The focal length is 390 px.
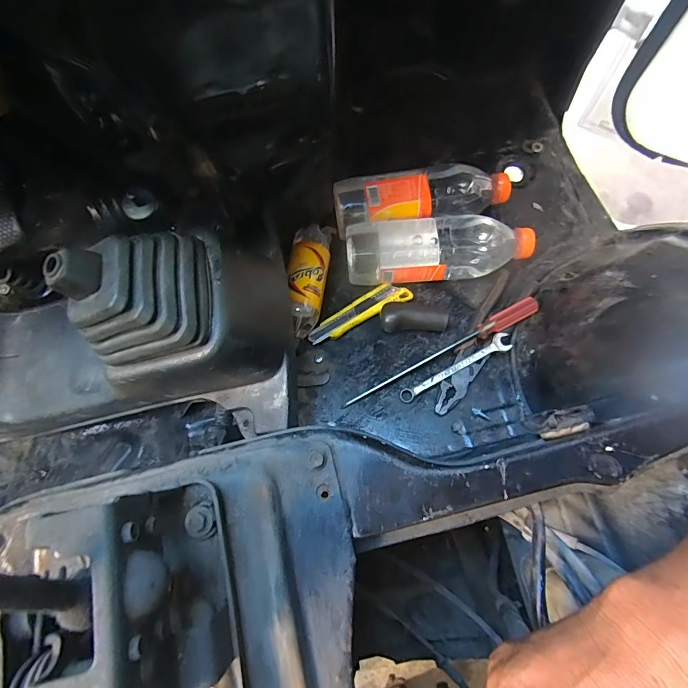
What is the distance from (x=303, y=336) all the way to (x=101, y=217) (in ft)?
0.942

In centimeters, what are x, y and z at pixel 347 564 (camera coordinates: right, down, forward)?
(0.2, 14.5, 26.0)

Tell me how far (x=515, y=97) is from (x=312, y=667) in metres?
0.787

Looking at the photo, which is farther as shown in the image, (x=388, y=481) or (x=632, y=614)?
(x=388, y=481)

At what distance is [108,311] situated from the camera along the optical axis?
0.292 metres

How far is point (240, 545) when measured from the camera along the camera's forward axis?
0.260 m

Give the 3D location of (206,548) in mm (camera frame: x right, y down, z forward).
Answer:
(-89, 132, 255)

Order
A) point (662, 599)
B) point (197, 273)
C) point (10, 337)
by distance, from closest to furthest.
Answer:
point (662, 599), point (197, 273), point (10, 337)

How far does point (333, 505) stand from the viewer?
27.1cm

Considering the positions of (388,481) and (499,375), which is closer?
(388,481)

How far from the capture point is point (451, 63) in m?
0.636

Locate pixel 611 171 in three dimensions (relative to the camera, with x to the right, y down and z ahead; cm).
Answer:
(86.6, -55.8, 127.5)

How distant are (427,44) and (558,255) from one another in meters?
0.389

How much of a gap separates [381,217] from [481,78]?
0.336 meters

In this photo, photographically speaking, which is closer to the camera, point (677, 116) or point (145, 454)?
point (145, 454)

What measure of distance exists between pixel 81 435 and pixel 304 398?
0.296m

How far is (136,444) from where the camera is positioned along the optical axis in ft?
1.654

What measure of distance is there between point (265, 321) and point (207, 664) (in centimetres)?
27.5

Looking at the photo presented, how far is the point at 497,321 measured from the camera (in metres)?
0.495

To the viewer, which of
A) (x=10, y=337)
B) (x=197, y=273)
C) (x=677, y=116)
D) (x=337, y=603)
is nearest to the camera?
(x=337, y=603)

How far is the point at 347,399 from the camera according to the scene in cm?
50.6

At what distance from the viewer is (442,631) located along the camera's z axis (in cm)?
51.2

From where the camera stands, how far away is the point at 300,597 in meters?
0.254
